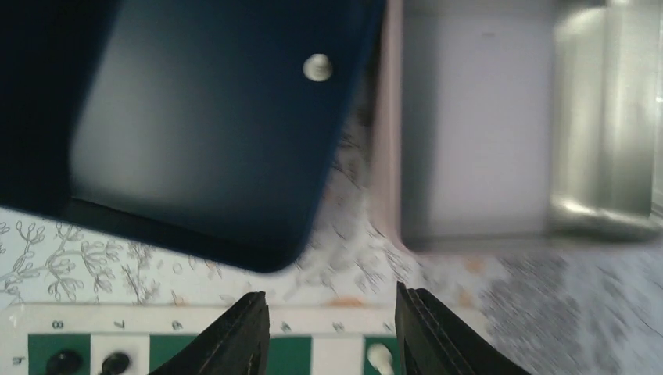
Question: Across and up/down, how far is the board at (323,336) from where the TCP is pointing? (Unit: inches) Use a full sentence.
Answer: In the wrist camera view, aligning the jaws with the board takes a move of 0.5 inches to the left and 4.9 inches down.

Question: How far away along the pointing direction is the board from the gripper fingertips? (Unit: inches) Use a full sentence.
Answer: Along the gripper's pointing direction, the board lies ahead of the fingertips by 3.9 inches.

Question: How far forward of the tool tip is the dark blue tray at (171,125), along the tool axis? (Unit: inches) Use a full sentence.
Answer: Along the tool axis, the dark blue tray sits beyond the tool tip by 5.5 inches.

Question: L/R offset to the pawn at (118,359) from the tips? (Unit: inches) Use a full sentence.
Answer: Relative to the jaws, the side-to-side position of the pawn at (118,359) is 5.8 inches to the left.

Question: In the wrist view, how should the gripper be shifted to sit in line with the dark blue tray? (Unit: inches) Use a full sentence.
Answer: The planar move that aligns the end effector with the dark blue tray is 4.4 inches to the left and 0.7 inches up.

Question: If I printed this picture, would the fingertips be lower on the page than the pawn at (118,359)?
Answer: No.

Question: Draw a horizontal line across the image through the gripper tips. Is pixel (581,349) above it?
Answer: No.

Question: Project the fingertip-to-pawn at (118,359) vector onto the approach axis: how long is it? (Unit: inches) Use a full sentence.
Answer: Moving straight along its axis, the tool tip reaches the level of the pawn at (118,359) after 3.0 inches.

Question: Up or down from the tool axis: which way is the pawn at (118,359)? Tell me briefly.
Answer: Move down.

